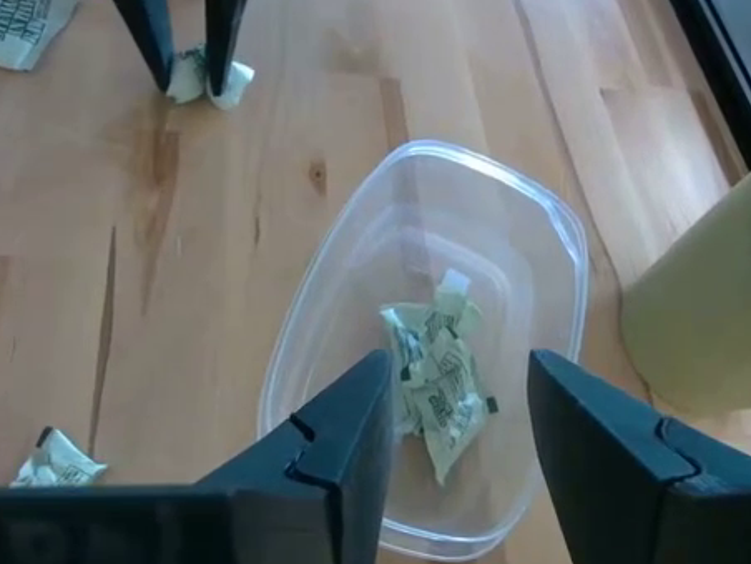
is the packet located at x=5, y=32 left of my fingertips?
yes
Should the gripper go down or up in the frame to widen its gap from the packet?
down
